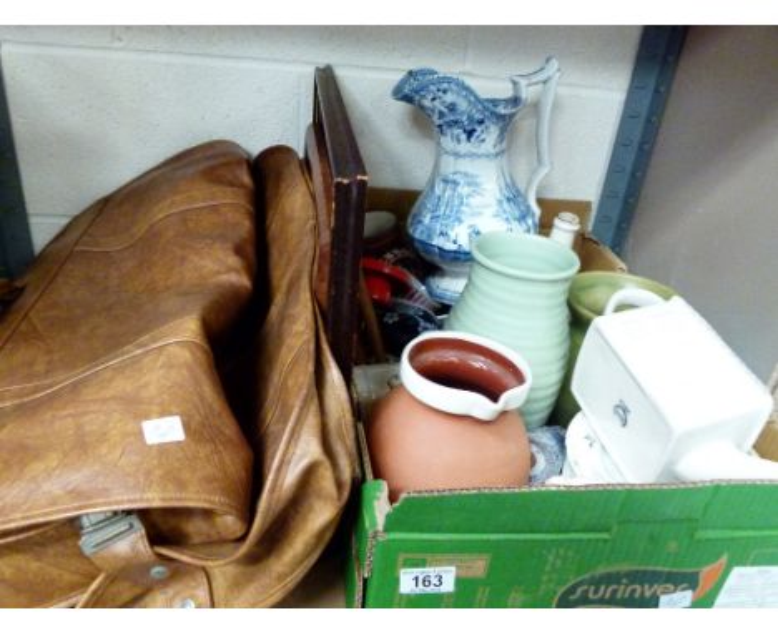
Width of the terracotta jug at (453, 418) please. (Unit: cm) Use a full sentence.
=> The real width of the terracotta jug at (453, 418) is roughly 15.4 centimeters.
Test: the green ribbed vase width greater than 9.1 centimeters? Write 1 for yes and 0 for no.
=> 1
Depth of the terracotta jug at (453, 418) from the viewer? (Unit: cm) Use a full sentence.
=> Measured from the camera, the terracotta jug at (453, 418) is 93.5 centimeters away.
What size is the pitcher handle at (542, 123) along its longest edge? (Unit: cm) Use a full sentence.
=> In real life, the pitcher handle at (542, 123) is about 19.2 centimeters long.
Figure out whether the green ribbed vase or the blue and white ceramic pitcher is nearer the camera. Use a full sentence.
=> Between the blue and white ceramic pitcher and the green ribbed vase, the lens is nearest to the green ribbed vase.
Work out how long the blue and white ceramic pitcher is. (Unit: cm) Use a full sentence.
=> End to end, the blue and white ceramic pitcher spans about 27.2 centimeters.
